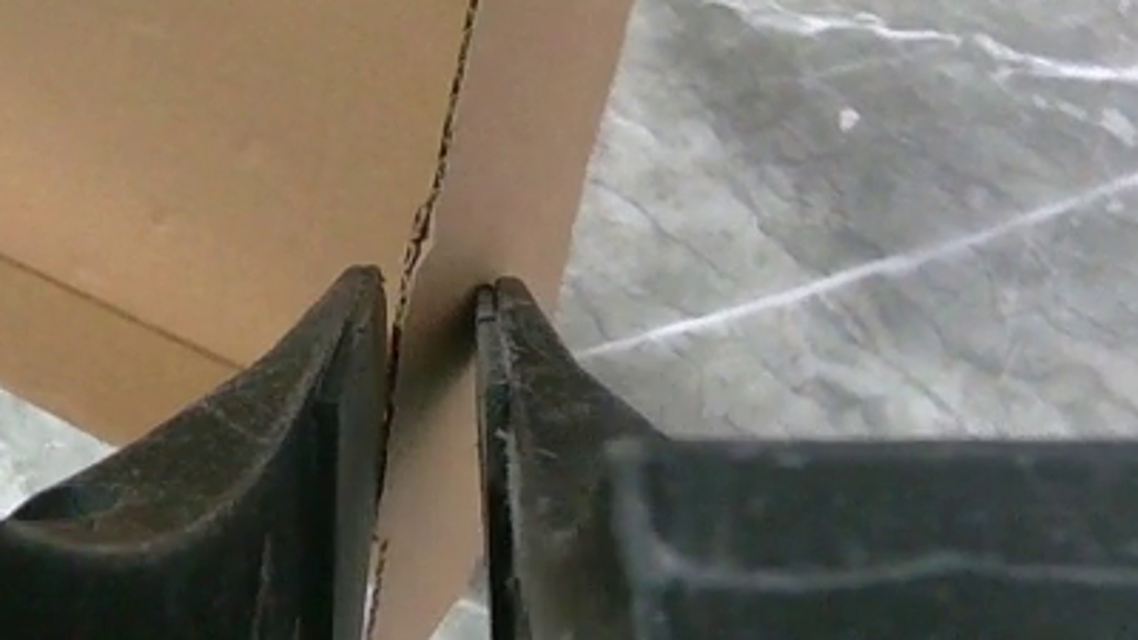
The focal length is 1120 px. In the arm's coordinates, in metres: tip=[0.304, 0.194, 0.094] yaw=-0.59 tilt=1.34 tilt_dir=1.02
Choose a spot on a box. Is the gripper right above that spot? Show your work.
Box: pixel (86, 4)
Where the gripper would land: (453, 286)
Gap right in the picture ~ -0.076 m
Gap up in the picture ~ 0.069 m
Picture right, in the arm's axes = (cos(yaw), sin(yaw)) = (cos(-0.59), sin(-0.59)) = (0.831, -0.556)
Picture up, in the arm's axes = (-sin(yaw), cos(yaw)) = (0.556, 0.831)
Move = gap right * picture right + gap up * picture up = -0.076 * (0.831, -0.556) + 0.069 * (0.556, 0.831) = (-0.025, 0.100) m
Target = tip + move = (0.304, 0.194) + (-0.025, 0.100) = (0.279, 0.294) m
Distance to move = sqrt((-0.025)**2 + 0.100**2) = 0.103 m
Lined up (within 0.02 m)? 0.103 >= 0.02, so no
